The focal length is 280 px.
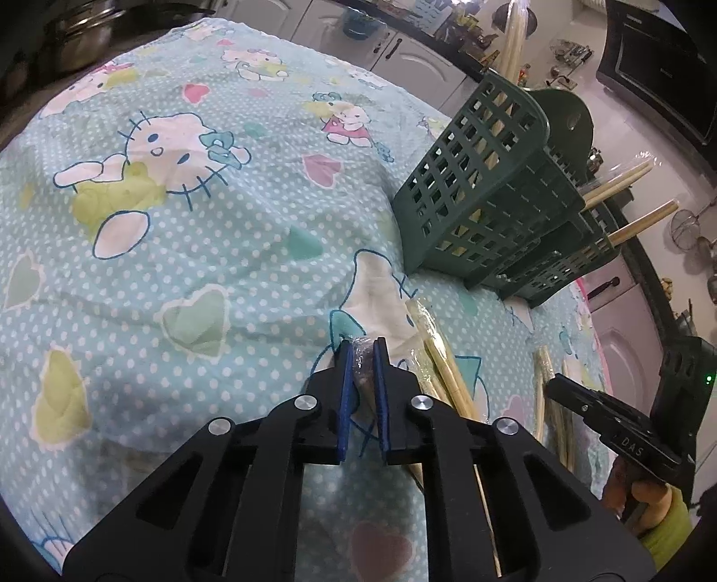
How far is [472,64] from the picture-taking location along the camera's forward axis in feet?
3.586

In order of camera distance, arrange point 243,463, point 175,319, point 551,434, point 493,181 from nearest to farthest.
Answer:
point 243,463
point 175,319
point 493,181
point 551,434

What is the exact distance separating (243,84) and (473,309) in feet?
0.902

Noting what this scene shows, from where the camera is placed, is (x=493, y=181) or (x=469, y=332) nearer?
(x=493, y=181)

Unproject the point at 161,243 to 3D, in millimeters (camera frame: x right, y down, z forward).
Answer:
(-85, -18, 96)

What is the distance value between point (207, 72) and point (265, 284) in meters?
0.240

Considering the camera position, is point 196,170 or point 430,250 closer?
point 196,170

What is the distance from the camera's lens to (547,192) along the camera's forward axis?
115mm

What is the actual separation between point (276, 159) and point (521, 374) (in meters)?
0.231

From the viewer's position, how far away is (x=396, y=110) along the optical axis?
0.324 m

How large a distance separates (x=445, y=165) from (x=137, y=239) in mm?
172

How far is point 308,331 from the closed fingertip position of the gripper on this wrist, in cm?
3.1

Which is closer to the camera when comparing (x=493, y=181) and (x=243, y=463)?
(x=243, y=463)

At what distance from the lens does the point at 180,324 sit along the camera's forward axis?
0.087 m

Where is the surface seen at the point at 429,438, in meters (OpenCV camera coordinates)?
(0.020, 0.042, 0.066)

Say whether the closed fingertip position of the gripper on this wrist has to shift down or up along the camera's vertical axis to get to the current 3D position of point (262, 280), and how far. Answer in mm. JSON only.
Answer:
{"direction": "up", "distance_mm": 37}

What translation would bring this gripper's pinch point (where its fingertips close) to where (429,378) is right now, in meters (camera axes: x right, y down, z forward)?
(0.037, 0.013, 0.002)

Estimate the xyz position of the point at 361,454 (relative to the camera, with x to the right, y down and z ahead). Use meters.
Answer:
(0.002, 0.069, 0.097)

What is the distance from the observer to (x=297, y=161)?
166 millimetres

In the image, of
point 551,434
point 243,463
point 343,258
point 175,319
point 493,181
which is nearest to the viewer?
point 243,463

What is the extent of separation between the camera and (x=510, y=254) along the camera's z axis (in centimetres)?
16.2

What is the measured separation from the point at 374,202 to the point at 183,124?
0.145m

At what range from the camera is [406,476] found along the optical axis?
0.100 meters

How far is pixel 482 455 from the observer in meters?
0.062

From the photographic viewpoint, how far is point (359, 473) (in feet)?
0.302

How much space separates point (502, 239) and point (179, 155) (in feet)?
0.649

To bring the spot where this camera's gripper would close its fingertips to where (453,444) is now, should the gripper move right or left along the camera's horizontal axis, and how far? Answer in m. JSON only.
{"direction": "right", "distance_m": 0.025}
